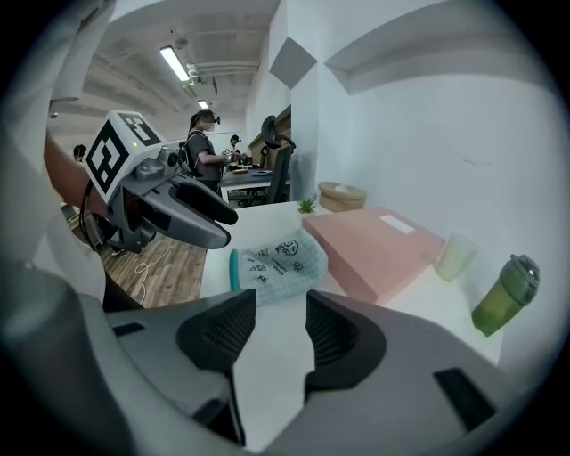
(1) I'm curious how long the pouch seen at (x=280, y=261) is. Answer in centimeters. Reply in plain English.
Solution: A ruler laid along the pouch seen at (x=280, y=261) would read about 17.1 centimeters.
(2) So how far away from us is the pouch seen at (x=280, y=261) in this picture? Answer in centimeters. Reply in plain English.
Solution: The distance between the lens and the pouch seen at (x=280, y=261) is 25.0 centimeters.
